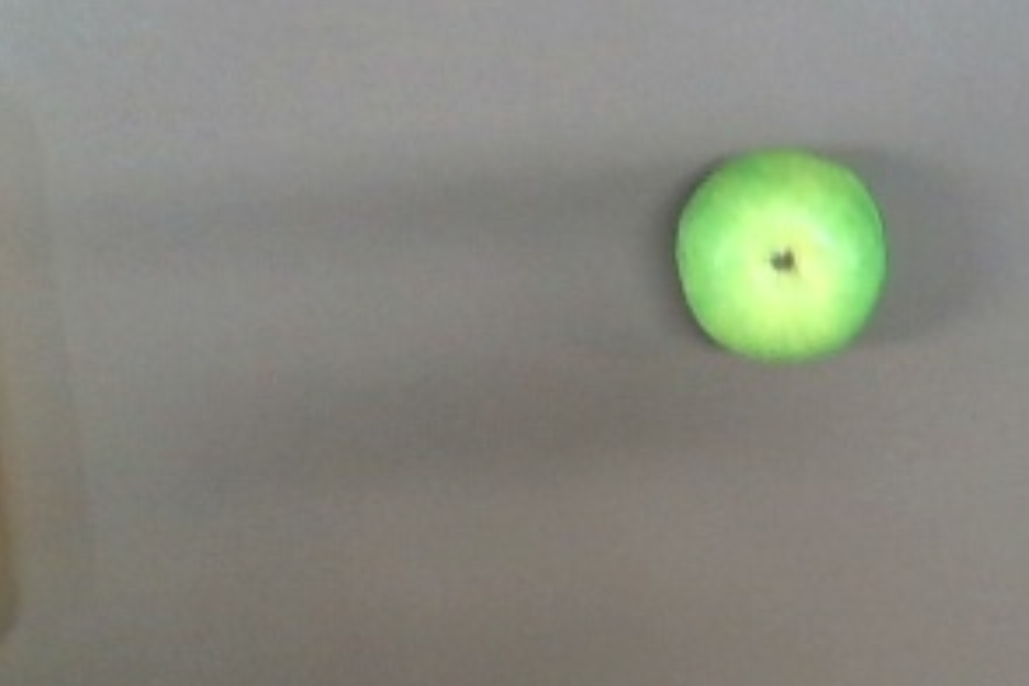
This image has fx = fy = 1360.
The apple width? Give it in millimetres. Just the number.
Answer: 77
